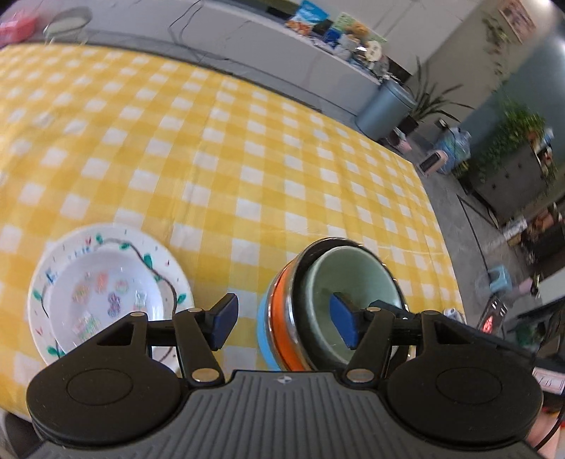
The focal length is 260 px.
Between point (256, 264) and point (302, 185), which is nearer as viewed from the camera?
point (256, 264)

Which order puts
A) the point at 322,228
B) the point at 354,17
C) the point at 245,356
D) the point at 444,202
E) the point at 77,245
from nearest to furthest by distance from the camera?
the point at 77,245 < the point at 245,356 < the point at 322,228 < the point at 354,17 < the point at 444,202

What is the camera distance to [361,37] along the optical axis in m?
1.30

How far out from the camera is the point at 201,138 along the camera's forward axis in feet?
1.06

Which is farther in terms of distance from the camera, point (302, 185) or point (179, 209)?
point (302, 185)

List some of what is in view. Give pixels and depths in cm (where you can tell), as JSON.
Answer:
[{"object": "small white patterned plate", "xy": [106, 293], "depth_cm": 17.1}, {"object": "larger white plate", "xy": [52, 261]}, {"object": "pale green bowl", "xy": [349, 279]}, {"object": "yellow checked cloth", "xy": [212, 148], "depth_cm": 32.2}, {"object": "grey bin", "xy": [385, 106], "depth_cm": 137.7}]

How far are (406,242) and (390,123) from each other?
1.32 m

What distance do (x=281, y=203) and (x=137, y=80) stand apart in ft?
1.03

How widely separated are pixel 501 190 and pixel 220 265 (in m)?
3.07

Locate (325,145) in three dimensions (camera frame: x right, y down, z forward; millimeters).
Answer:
(76, -163, 455)

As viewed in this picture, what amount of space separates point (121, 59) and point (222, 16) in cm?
113.0

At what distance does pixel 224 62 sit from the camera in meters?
1.25

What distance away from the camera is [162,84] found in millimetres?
344

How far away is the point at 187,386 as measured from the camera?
56mm

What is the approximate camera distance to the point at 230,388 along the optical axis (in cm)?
5.4

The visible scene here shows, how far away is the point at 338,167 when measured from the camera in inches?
17.26

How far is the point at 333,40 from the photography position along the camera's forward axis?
1.35 metres

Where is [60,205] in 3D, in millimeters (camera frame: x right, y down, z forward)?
(-222, -30, 192)
